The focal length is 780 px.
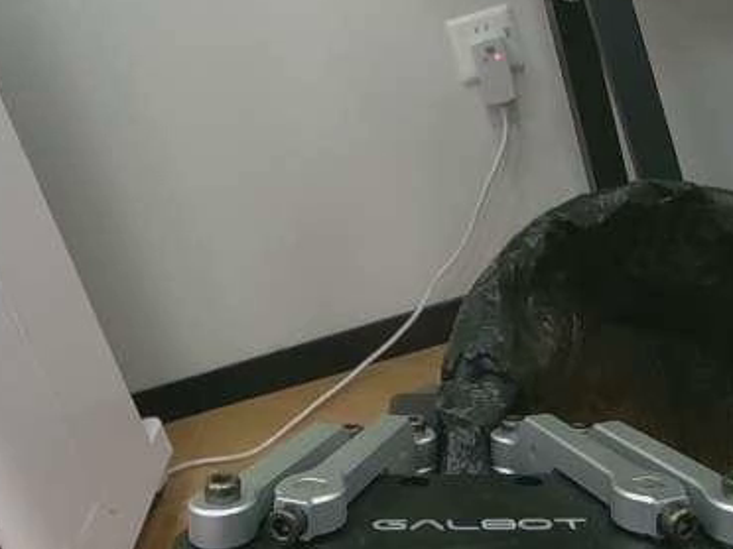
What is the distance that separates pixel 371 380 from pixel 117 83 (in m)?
0.528

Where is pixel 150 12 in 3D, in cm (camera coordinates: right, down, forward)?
(-27.9, -33.9, 100.3)

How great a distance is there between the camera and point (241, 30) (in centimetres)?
100.8

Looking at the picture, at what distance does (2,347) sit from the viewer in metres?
0.667

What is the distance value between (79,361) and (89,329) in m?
0.054

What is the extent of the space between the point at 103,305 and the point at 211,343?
161 mm

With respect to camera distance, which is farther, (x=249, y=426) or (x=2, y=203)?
(x=249, y=426)

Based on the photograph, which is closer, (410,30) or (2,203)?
(2,203)

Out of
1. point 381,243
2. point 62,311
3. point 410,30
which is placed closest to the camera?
point 62,311

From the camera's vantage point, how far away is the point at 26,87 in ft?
3.395

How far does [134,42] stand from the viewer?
1.015m

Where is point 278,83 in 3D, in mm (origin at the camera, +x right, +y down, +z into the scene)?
(-116, -254, 1029)

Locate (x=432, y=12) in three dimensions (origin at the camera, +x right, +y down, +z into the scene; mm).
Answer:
(87, -343, 997)

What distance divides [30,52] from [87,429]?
53.1cm

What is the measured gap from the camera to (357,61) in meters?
1.019

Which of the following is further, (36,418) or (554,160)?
(554,160)

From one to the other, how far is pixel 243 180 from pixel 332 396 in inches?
12.70

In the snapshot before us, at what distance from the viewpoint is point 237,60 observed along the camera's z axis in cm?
102.1

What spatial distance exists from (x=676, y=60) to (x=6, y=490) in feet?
3.015

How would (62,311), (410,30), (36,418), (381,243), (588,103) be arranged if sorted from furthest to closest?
(381,243), (410,30), (588,103), (62,311), (36,418)

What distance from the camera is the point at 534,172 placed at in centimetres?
106.2

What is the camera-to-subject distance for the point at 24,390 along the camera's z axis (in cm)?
68.3

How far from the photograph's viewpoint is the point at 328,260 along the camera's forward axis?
1.107 m
